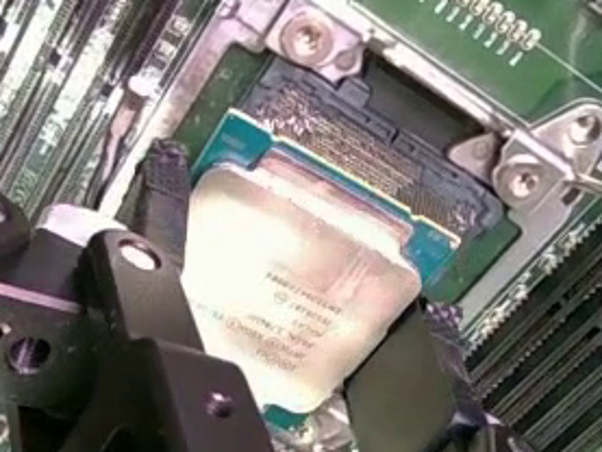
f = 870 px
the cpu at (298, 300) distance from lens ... 15.0 centimeters.
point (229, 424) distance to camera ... 8.1 centimeters.
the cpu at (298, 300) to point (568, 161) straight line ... 5.4 centimeters.
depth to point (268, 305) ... 15.0 centimeters.
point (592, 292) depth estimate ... 17.7 centimeters.
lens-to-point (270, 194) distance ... 13.9 centimeters.
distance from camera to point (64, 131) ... 15.7 centimeters.
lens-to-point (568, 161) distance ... 16.0 centimeters.
